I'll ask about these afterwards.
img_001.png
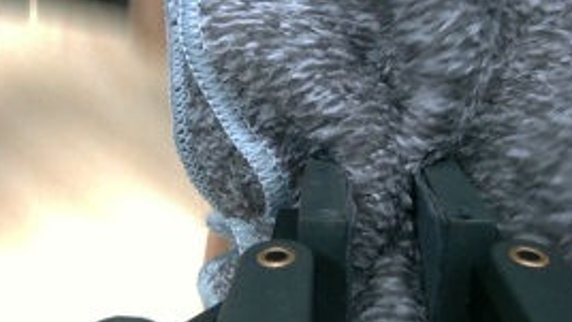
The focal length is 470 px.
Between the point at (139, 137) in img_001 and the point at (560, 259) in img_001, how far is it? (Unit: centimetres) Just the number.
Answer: 21.8
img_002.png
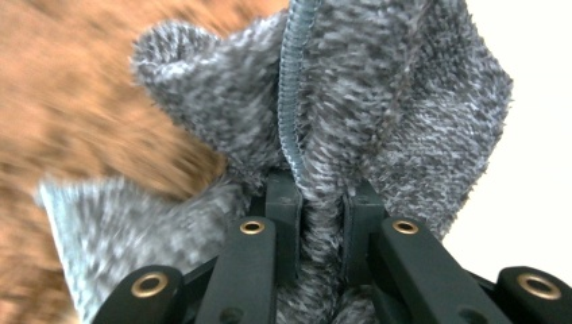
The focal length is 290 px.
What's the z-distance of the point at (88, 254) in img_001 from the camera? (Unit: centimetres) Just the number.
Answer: 22.1
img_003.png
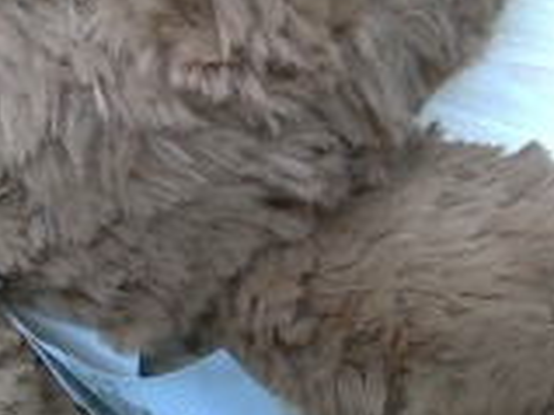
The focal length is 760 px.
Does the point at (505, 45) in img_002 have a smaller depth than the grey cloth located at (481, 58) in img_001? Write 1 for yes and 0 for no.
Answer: 0
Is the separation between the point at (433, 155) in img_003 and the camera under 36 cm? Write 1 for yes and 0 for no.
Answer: 1
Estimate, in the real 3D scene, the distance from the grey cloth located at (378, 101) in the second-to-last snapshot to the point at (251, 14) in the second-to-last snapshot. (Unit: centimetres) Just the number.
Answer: 16.1
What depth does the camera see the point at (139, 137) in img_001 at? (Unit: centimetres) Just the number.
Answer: 24.9
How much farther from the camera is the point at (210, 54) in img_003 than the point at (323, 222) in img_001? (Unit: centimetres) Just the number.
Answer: 3.1
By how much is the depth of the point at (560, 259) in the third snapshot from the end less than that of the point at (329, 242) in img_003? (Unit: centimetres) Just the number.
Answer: 7.4
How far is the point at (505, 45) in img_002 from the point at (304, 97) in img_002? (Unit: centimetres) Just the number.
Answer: 21.5
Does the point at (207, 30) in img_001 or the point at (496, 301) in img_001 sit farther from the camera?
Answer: point at (207, 30) in img_001
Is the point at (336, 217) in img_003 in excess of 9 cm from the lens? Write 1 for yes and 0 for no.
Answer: 1
